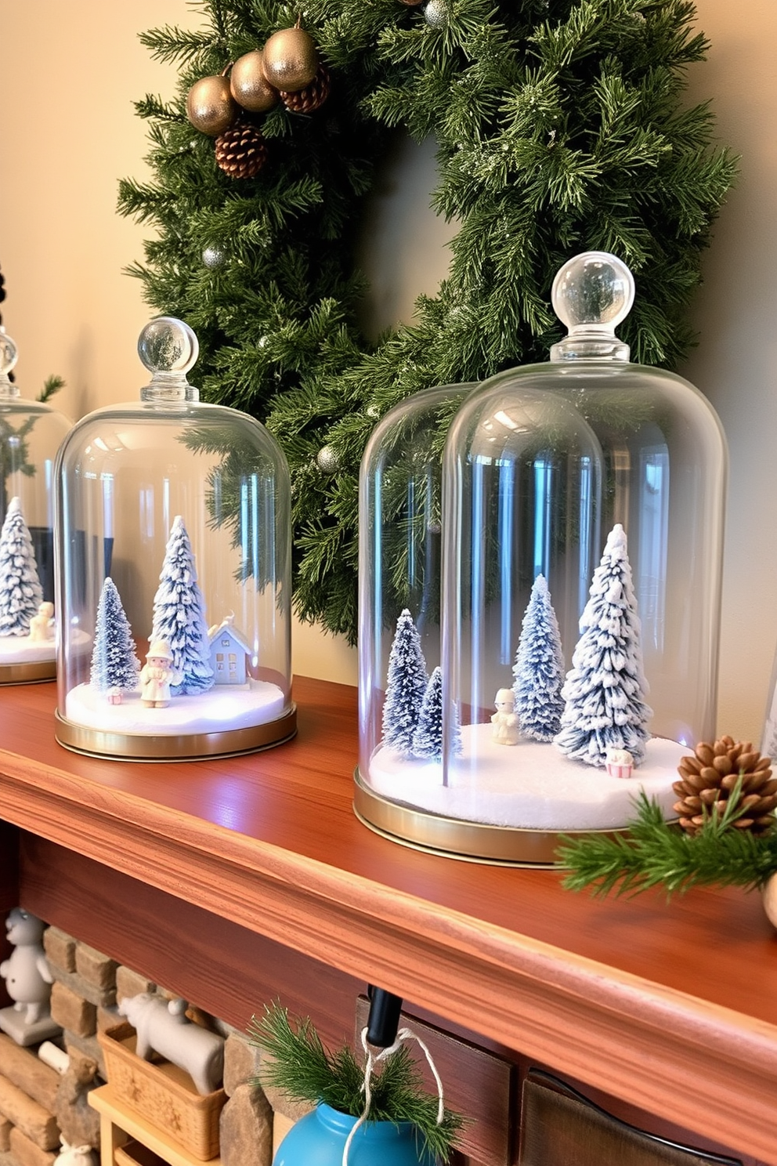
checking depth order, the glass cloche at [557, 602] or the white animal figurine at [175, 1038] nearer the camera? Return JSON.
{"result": "glass cloche"}
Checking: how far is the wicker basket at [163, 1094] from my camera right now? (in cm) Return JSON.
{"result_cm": 107.9}
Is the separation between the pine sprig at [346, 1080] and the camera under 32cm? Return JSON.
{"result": false}
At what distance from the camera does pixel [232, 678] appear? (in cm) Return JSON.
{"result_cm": 97.8}
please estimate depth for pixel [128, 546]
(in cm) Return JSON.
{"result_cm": 98.2}
